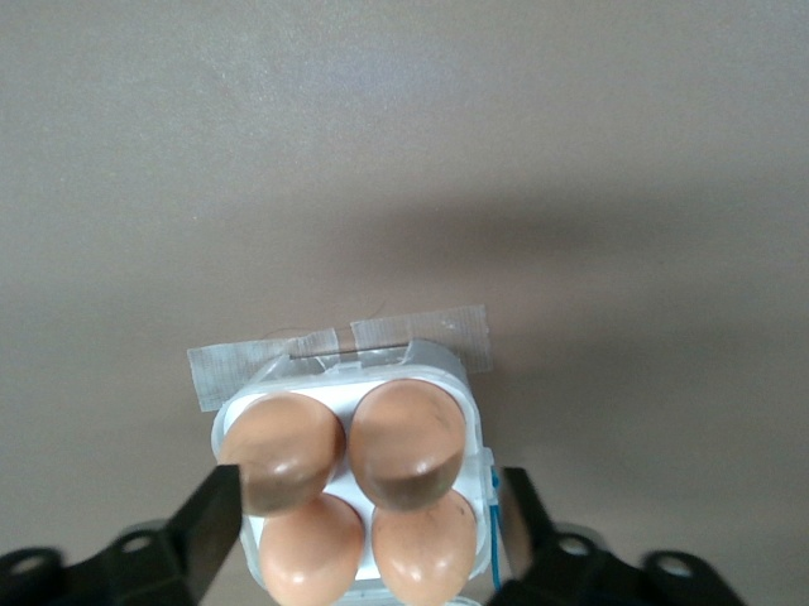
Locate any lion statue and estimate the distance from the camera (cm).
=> The camera can't see the lion statue from here.
